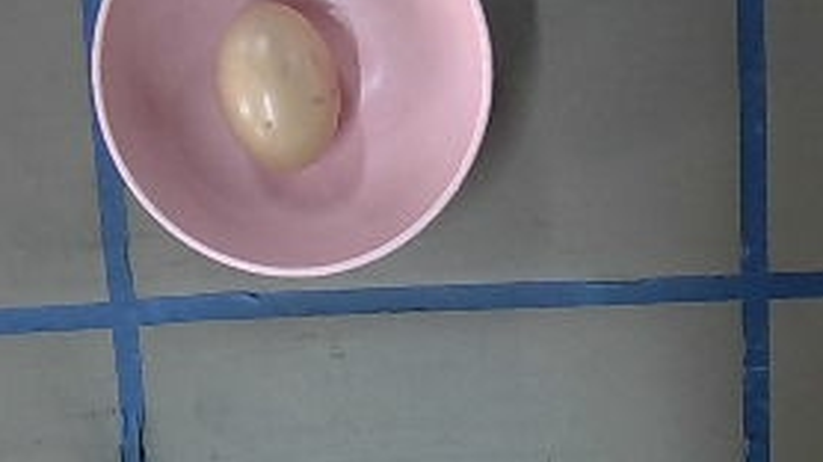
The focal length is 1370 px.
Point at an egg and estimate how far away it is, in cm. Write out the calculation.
Location: (279, 78)
Edge pixels: (224, 32), (333, 141)
Size in the image = sqrt((333 - 224)^2 + (141 - 32)^2) = 154 px
True size: about 5.3 cm
Depth = focal length * true size / size in the image = 1370 * 5.3 / 154 = 47.1 cm
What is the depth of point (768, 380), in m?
0.511
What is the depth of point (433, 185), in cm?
46.6
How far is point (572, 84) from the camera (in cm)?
50.1
